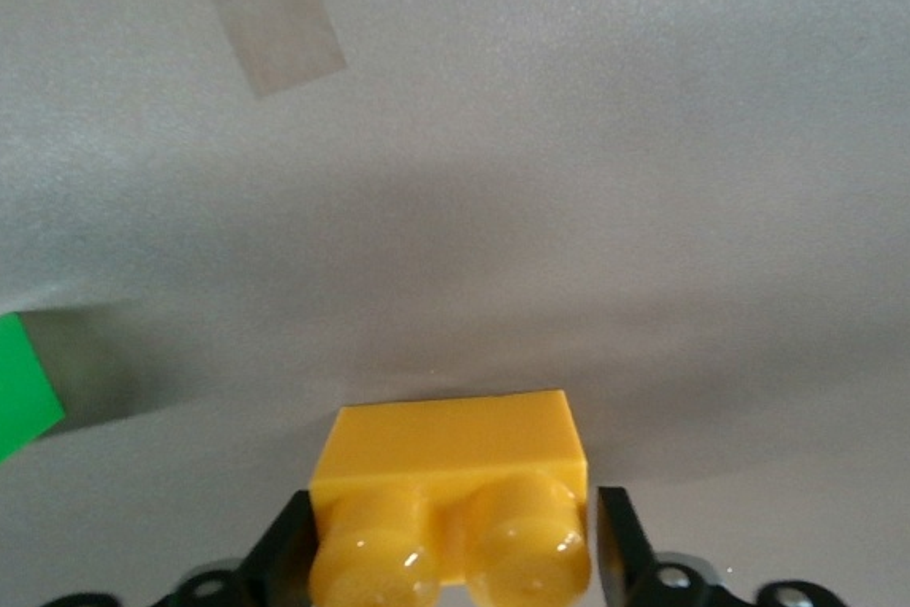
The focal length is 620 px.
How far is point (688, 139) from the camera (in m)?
0.156
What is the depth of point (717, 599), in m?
0.110
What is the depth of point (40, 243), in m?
0.152
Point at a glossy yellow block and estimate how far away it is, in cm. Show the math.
Position in the image: (435, 491)
Edges: (317, 525), (585, 504)
Span in pixels = sqrt((585 - 317)^2 + (525 - 504)^2) = 269 px
Actual span ≈ 6.0 cm
Distance from the camera = focal length * actual span / span in pixels = 620 * 6.0 / 269 = 13.8 cm
